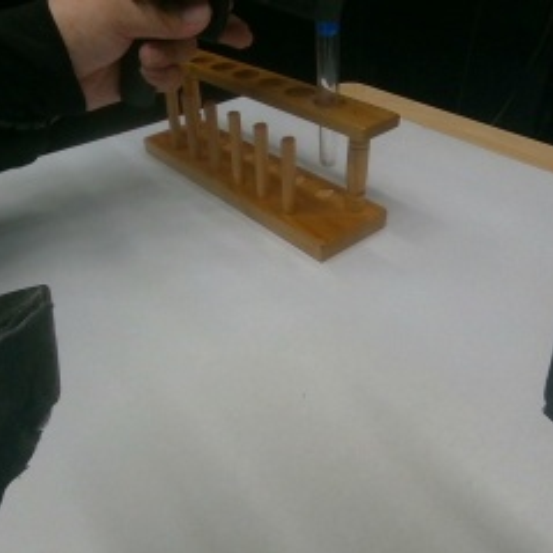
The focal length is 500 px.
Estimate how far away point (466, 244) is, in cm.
35.1
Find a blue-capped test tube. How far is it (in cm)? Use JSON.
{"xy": [327, 28], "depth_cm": 30.6}
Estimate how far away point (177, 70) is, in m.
0.330
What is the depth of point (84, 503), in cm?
21.7
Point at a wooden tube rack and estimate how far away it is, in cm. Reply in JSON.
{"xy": [320, 214], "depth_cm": 36.3}
